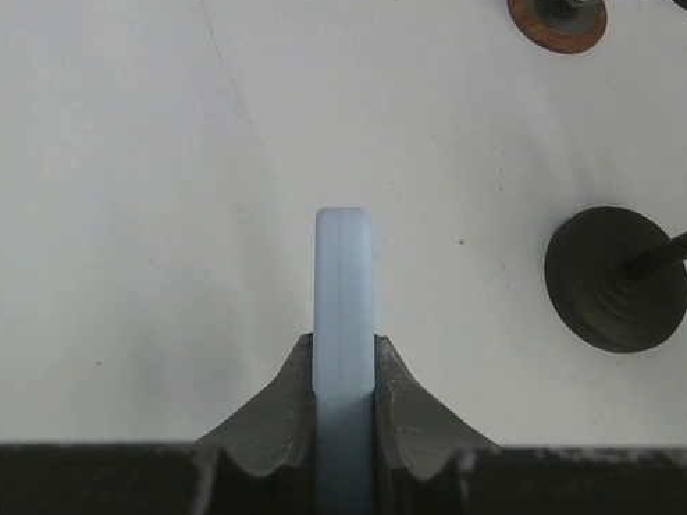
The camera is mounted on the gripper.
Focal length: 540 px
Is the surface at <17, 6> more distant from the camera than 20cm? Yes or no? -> Yes.
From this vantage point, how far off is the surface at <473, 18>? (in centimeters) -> 46.5cm.
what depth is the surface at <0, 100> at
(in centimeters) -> 37.3cm.
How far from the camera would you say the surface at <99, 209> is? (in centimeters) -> 36.1cm.
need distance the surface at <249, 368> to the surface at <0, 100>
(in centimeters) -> 24.8cm.
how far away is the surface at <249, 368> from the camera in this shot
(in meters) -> 0.346m.
